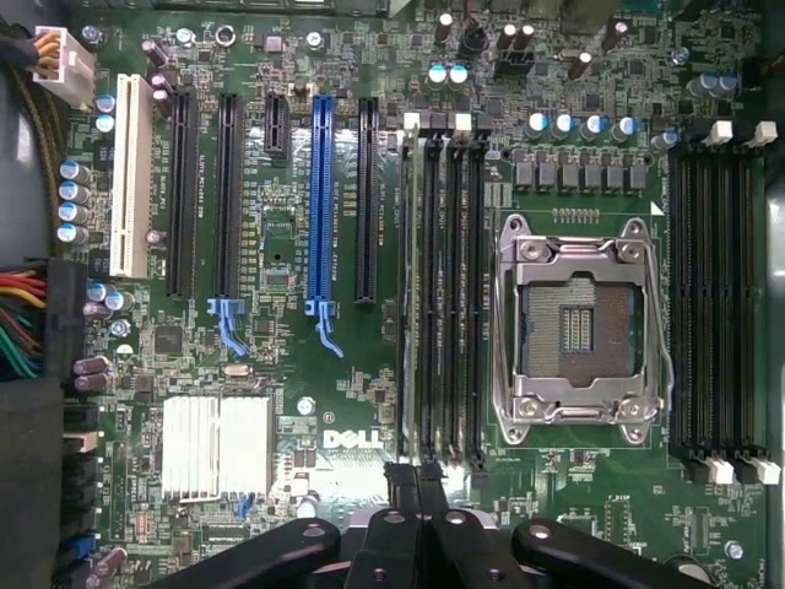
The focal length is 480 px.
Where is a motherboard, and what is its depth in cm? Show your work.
Position in the image: (456, 238)
Edges: (89, 298), (765, 293)
Apparent size = √((765 - 89)² + (298 - 293)²) = 676 px
Actual size ≈ 31.1 cm
Depth = focal length · actual size / apparent size = 480 · 31.1 / 676 = 22.1 cm
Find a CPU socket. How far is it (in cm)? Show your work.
Position in the image: (579, 350)
Edges: (581, 423), (583, 238)
Apparent size = √((583 - 581)² + (423 - 238)²) = 185 px
Actual size ≈ 8.5 cm
Depth = focal length · actual size / apparent size = 480 · 8.5 / 185 = 22.1 cm
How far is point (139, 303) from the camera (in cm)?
21.8
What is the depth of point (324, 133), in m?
0.218
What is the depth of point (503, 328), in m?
0.220
